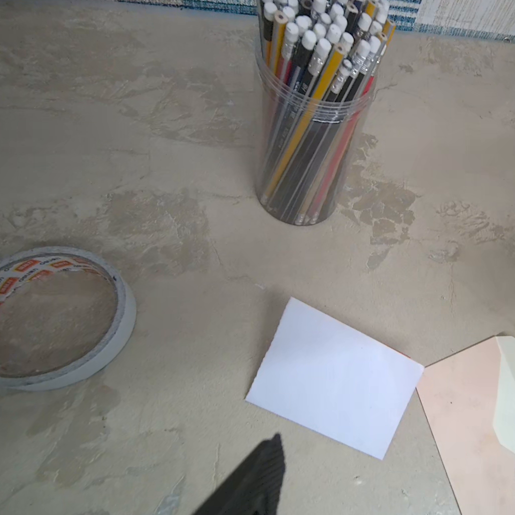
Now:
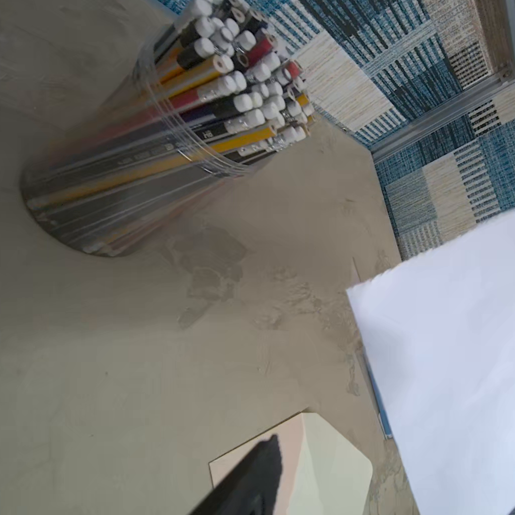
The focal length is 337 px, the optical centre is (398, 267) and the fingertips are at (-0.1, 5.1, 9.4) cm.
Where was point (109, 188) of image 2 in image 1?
[284, 169]
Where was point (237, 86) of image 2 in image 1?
[299, 27]
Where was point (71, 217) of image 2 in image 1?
[280, 201]
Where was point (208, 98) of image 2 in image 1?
[289, 54]
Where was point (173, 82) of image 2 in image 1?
[271, 59]
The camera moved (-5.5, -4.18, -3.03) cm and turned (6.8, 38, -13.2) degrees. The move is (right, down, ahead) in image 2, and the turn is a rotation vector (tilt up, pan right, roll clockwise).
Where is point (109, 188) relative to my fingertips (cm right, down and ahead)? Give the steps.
Match in image 1: (284, 169)
Lens distortion: small
Corrected for the turn = (284, 169) rotated by (-6.8, -38, 13.2) degrees = (-43, 92)
Disparity in x = -43 - 109 = -152 px
Pixels from centre = -43 - 398 = -441 px
Depth = (focal length * move right - pixels from centre * move ahead) / disparity = (337 * (-5.5) - (-441) * (-3.03)) / (-152) = (-1853.5 - 1336.23) / (-152) = -3189.73 / (-152) = 21.0 cm
Right of the camera ~ -18.0 cm
Down from the camera ~ -4.6 cm
From the fingertips = (right, down, depth) - fingertips = (-18.0, -4.6, 21.0) - (-0.1, 5.1, 9.4) = (-17.9, -9.7, 11.6) cm
Between the fingers? no
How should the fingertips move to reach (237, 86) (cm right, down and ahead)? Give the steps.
Match in image 1: (299, 27)
Lens distortion: small
Corrected for the turn = (299, 27) rotated by (-6.8, -38, 13.2) degrees = (68, -65)
Disparity in x = 68 - 237 = -169 px
Pixels from centre = 68 - 398 = -330 px
Depth = (focal length * move right - pixels from centre * move ahead) / disparity = (337 * (-5.5) - (-330) * (-3.03)) / (-169) = (-1853.5 - 999.9) / (-169) = -2853.4 / (-169) = 16.9 cm
Right of the camera ~ -8.0 cm
Down from the camera ~ -8.5 cm
From the fingertips = (right, down, depth) - fingertips = (-8.0, -8.5, 16.9) - (-0.1, 5.1, 9.4) = (-7.9, -13.6, 7.5) cm
Between the fingers? no
